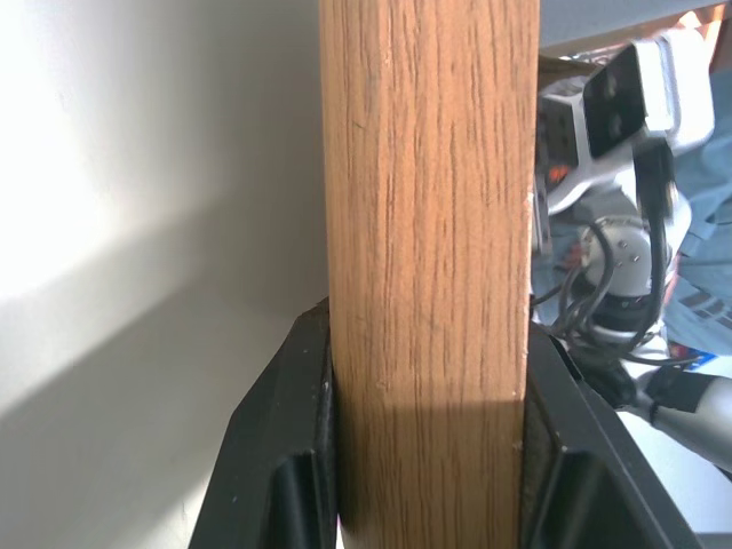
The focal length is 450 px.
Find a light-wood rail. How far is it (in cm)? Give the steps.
Pixel: (429, 230)
Edge pixels: (329, 274), (528, 274)
Size in the image = 528 − 329 = 199 px
True size ≈ 2.8 cm
Depth = focal length × true size / size in the image = 450 × 2.8 / 199 = 6.3 cm
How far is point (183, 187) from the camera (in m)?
0.118
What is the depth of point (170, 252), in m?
0.114
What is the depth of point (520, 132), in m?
0.060
